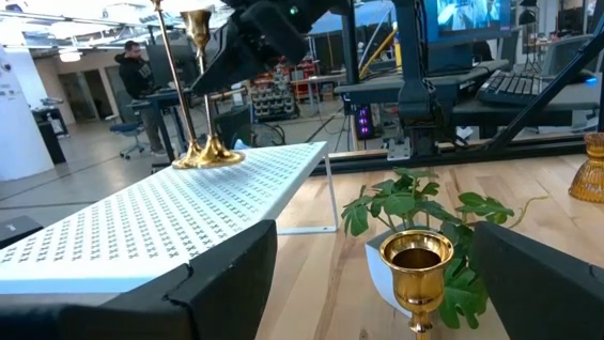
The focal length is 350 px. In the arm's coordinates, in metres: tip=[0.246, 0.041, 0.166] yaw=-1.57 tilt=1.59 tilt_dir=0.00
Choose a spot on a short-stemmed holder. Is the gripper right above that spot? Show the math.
Short-stemmed holder: pixel (416, 267)
Spot straight below the gripper: below the image
Offset right in the image ≈ 0.017 m
Offset up in the image ≈ 0.044 m
Image right, in the arm's axes = (cos(yaw), sin(yaw)) = (cos(-1.57), sin(-1.57)) = (0.001, -1.000)
Image up, in the arm's axes = (-sin(yaw), cos(yaw)) = (1.000, 0.001)
Move = offset right × image right + offset up × image up = 0.017 × (0.001, -1.000) + 0.044 × (1.000, 0.001) = (0.044, -0.017) m
New position = tip + move = (0.246, 0.041) + (0.044, -0.017) = (0.290, 0.024) m
Length of the move = √(0.044² + (-0.017)²) = 0.047 m
Lined up (within 0.02 m)? 0.047 ≥ 0.02, so no
